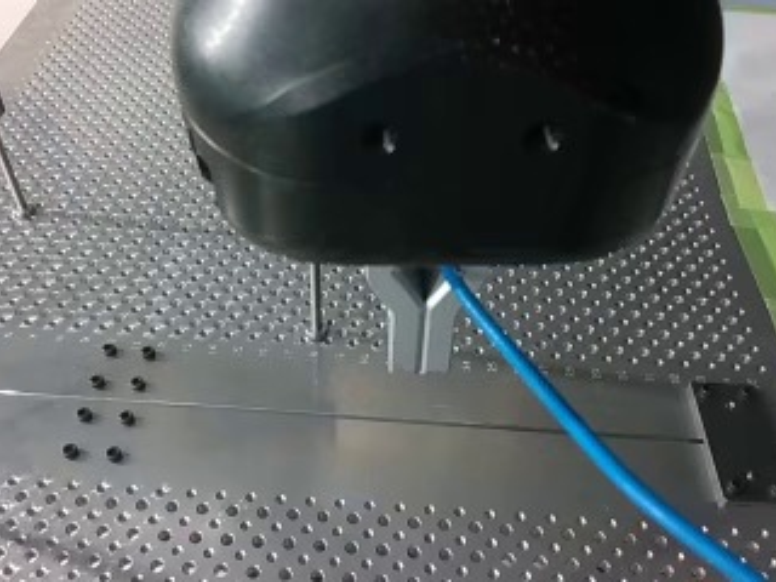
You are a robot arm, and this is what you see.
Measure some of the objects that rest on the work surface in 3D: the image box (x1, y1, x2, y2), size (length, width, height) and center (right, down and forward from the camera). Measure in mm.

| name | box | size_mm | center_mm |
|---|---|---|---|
| thin metal rod | [308, 262, 325, 342] | [27, 9, 53] | [-55, 11, 576] |

